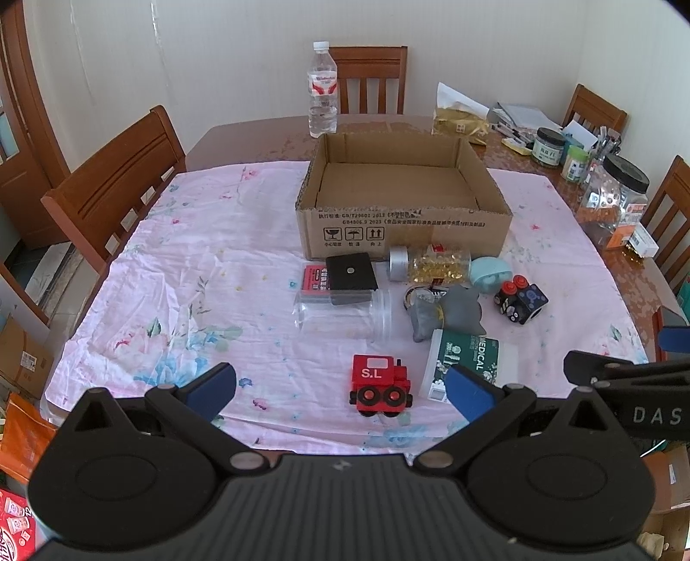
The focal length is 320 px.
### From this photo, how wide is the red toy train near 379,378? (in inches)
2.0

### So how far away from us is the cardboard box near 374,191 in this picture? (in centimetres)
47.7

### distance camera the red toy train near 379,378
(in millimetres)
264

